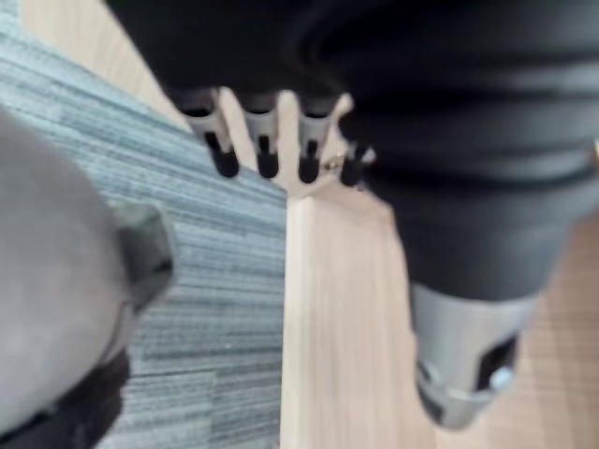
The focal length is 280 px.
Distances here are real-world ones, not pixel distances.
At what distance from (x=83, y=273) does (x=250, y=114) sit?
0.087m

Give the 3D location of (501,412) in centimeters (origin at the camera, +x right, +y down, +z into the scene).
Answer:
(35.1, 32.9, 50.9)

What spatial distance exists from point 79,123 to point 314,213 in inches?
14.58

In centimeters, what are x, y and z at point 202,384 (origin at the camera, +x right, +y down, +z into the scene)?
(-14.8, 21.8, 40.2)

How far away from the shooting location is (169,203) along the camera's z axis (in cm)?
43.4

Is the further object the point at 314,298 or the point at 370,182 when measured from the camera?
the point at 314,298

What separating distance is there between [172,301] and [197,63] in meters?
0.397

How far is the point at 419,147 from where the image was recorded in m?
0.045

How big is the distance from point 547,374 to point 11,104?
0.869m

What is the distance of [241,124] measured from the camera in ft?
1.269

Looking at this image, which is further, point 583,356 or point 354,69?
point 583,356

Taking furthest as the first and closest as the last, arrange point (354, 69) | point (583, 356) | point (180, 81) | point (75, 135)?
point (583, 356) → point (75, 135) → point (180, 81) → point (354, 69)

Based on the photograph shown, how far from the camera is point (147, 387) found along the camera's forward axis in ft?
1.183

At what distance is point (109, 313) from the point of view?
0.069 m

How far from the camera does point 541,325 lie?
0.488 meters

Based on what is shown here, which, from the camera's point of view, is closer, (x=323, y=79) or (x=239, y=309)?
(x=323, y=79)

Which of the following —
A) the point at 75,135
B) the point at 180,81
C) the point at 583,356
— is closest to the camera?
the point at 180,81

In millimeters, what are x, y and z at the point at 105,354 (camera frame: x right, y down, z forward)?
(-36, 22, 50)

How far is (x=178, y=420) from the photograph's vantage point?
1.224 ft

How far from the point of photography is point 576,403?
43.4 cm

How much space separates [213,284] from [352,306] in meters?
0.253

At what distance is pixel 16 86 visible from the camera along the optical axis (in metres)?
0.346

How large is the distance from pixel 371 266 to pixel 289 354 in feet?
0.786
